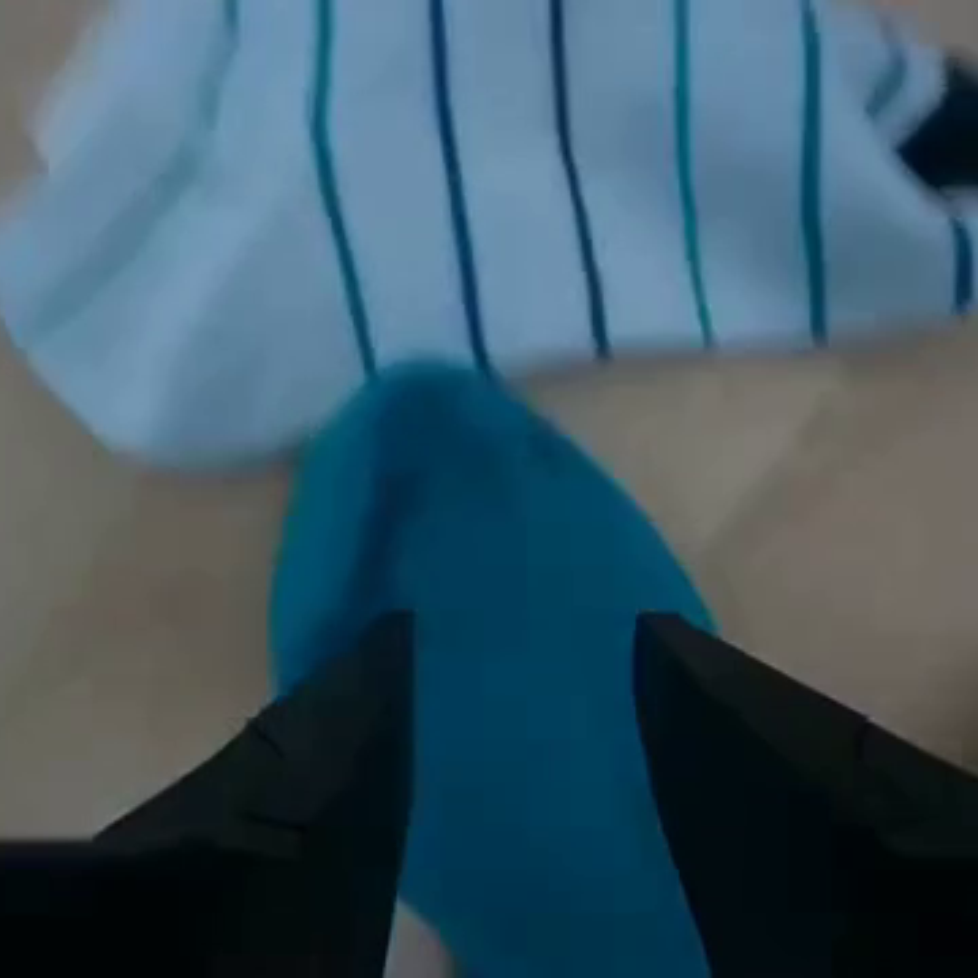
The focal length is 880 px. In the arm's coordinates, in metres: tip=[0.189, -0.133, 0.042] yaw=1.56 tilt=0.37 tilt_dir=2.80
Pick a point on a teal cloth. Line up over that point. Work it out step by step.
Teal cloth: pixel (495, 653)
Where the gripper would land: (479, 612)
Error right in the picture ≈ 0.003 m
Error up in the picture ≈ -0.007 m
Picture right, in the arm's axes = (cos(yaw), sin(yaw)) = (cos(1.56), sin(1.56)) = (0.011, 1.000)
Picture up, in the arm's axes = (-sin(yaw), cos(yaw)) = (-1.000, 0.011)
Move = error right × picture right + error up × picture up = 0.003 × (0.011, 1.000) + (-0.007) × (-1.000, 0.011) = (0.007, 0.003) m
New position = tip + move = (0.189, -0.133) + (0.007, 0.003) = (0.196, -0.130) m
Distance to move = √(0.007² + 0.003²) = 0.008 m
Lined up before the move (within 0.02 m)? 0.008 < 0.02, so yes
